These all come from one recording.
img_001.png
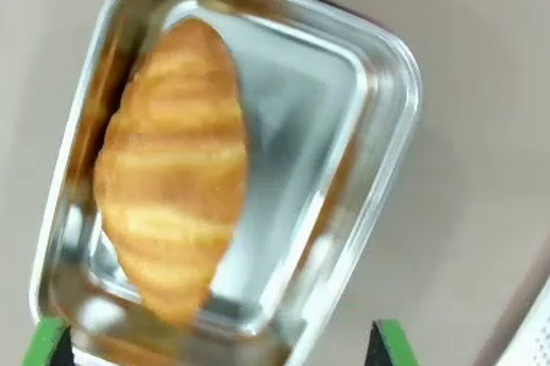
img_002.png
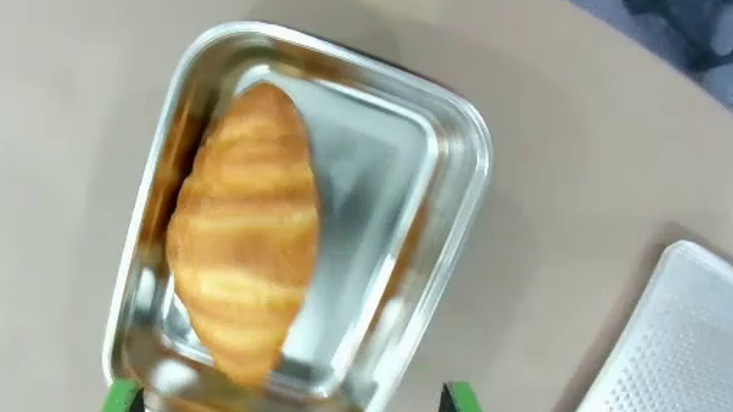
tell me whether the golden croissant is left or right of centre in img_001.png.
left
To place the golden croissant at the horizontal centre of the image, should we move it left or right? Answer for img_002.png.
right
